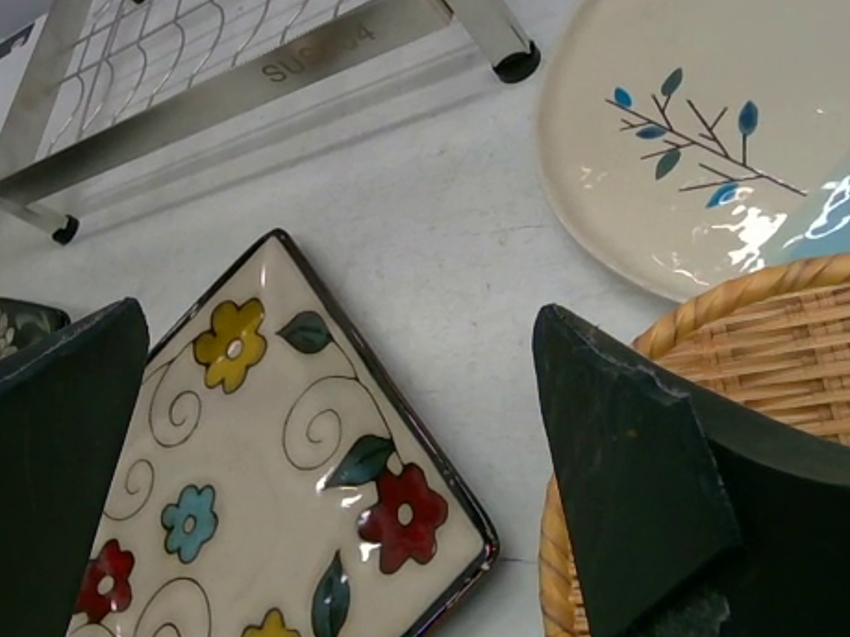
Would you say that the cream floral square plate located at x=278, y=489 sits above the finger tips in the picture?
No

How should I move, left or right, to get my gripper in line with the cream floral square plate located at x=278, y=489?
Left

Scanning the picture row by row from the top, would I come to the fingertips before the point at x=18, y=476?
Yes

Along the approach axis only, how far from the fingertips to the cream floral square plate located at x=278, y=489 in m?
0.034 meters

